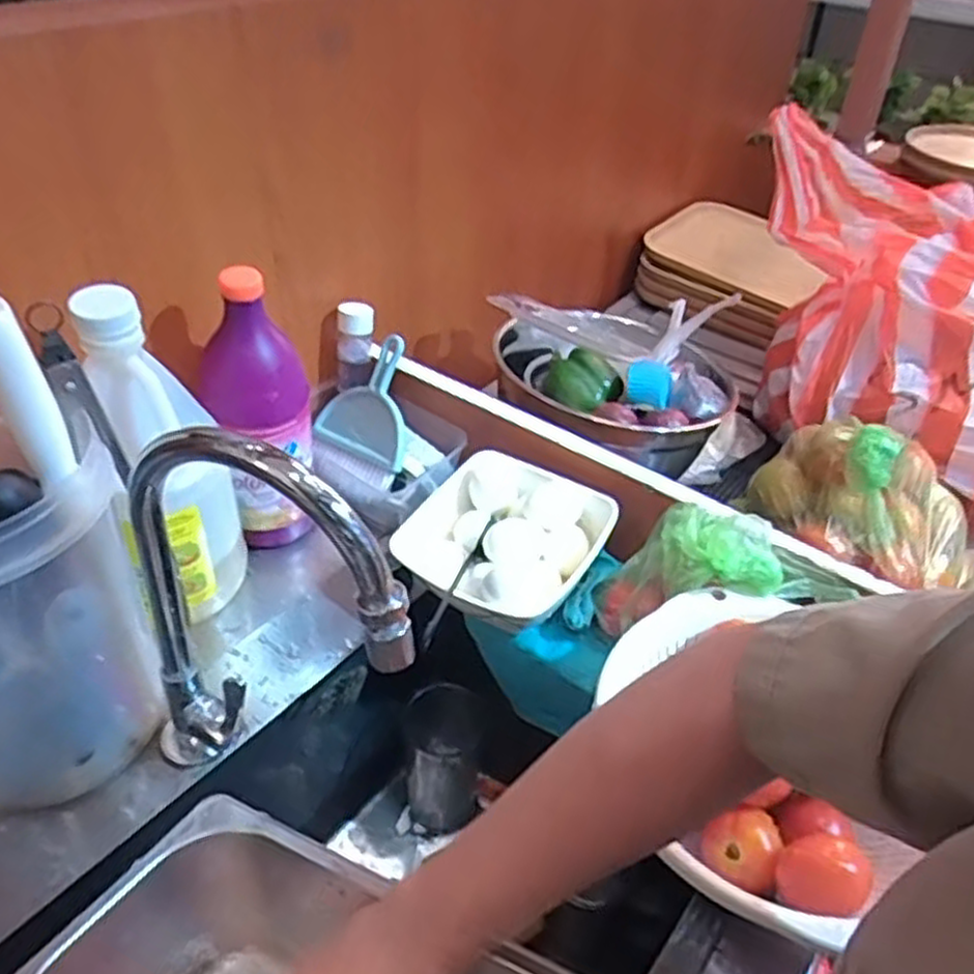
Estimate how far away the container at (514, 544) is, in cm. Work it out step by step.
Edges: (439, 486), (577, 583)
Physical span ~ 14.0 cm
Apparent span = sqrt((577 - 439)**2 + (583 - 486)**2) = 169 px
Focal length ~ 800 px
Depth = focal length * physical span / apparent span = 800 * 14.0 / 169 = 66.3 cm
